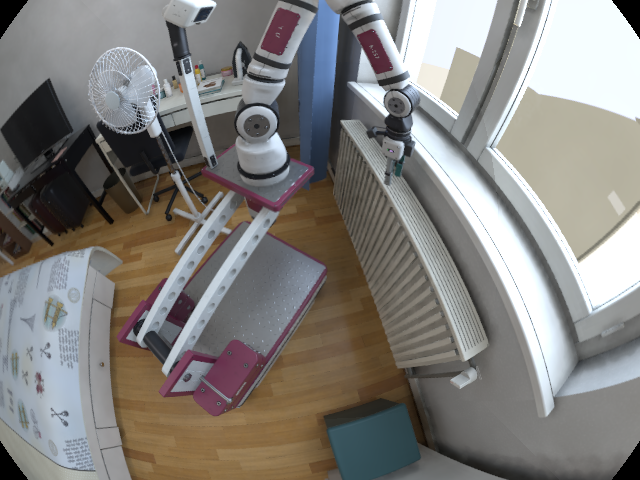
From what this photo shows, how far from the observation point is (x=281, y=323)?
88.8 centimetres

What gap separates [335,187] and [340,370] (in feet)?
3.23

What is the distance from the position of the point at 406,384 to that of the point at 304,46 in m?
1.65

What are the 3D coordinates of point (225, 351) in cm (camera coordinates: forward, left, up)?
(66.7, 32.3, -38.1)

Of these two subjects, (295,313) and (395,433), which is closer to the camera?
(395,433)

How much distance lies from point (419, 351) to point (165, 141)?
150.8 cm

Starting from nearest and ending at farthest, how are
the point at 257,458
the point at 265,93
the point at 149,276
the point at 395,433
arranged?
the point at 265,93 < the point at 395,433 < the point at 257,458 < the point at 149,276

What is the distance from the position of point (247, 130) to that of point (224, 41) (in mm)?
1253

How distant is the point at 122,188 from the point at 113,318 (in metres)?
0.97

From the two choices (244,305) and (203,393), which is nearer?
(203,393)

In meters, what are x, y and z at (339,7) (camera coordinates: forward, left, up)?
(0.272, -0.037, 0.446)

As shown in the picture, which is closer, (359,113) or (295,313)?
(295,313)

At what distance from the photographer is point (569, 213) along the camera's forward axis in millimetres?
3521

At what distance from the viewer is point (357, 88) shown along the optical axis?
2.917 ft

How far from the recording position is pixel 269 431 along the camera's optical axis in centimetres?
80.0

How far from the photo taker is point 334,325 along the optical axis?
1.12m

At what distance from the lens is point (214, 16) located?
2.727 feet

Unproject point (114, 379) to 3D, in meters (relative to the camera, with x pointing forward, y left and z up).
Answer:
(0.786, 1.250, -0.849)

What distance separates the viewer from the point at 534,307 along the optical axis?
0.35 metres

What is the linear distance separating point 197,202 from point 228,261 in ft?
3.87

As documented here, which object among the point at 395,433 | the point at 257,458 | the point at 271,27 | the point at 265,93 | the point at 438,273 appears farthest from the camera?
the point at 257,458

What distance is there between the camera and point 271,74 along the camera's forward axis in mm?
406

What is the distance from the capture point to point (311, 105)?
3.075ft
